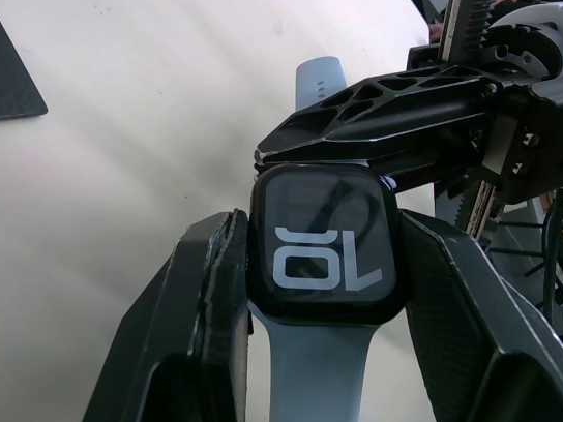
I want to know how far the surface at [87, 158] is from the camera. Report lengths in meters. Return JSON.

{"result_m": 0.14}

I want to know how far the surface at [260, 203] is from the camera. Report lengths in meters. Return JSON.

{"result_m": 0.09}

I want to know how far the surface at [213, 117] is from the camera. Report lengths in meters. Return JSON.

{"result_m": 0.19}

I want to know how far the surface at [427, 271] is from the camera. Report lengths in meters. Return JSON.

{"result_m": 0.08}

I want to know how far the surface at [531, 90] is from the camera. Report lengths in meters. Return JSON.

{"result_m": 0.11}

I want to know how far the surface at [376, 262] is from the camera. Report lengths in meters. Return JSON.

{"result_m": 0.09}

